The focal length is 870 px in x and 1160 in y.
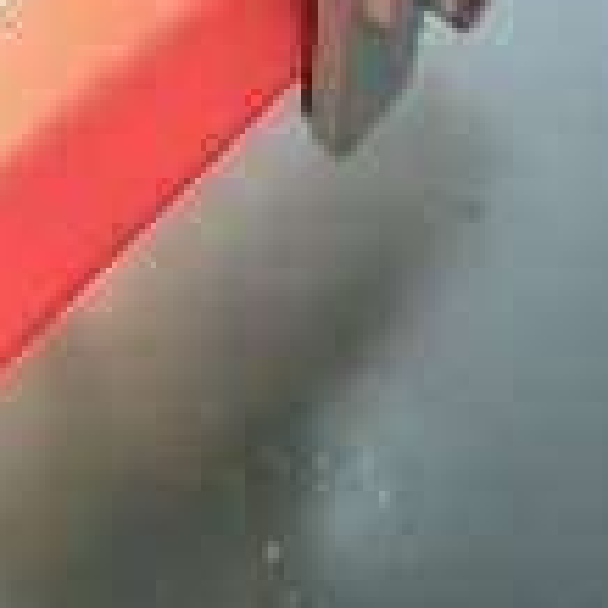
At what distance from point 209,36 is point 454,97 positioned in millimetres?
124

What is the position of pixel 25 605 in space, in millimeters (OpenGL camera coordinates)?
(-51, -41, -160)

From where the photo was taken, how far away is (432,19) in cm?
23.6

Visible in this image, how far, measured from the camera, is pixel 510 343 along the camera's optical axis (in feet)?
0.644

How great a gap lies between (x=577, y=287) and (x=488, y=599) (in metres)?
0.062

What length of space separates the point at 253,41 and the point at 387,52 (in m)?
0.021

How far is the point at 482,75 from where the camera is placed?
9.04 inches

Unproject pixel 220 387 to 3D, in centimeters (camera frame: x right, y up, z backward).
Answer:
(-1.8, -1.3, -18.3)

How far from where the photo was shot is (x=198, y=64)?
11.3 centimetres

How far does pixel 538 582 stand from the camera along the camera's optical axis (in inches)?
6.88

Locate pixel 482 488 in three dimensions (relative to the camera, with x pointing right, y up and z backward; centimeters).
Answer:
(3.5, -2.7, -18.2)

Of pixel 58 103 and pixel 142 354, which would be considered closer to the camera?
pixel 58 103

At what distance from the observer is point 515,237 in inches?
8.23

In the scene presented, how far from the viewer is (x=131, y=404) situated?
0.179 metres

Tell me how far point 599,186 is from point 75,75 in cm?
15.3

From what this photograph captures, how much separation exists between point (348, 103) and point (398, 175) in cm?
8.6

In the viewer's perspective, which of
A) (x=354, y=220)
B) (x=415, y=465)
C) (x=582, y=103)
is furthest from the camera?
(x=582, y=103)

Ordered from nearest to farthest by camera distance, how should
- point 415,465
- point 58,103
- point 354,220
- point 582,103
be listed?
1. point 58,103
2. point 415,465
3. point 354,220
4. point 582,103

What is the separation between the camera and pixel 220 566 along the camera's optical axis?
16.8 centimetres

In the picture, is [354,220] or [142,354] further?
[354,220]

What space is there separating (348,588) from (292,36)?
0.271ft

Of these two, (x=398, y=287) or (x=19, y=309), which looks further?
(x=398, y=287)

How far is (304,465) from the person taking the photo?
17.8 centimetres
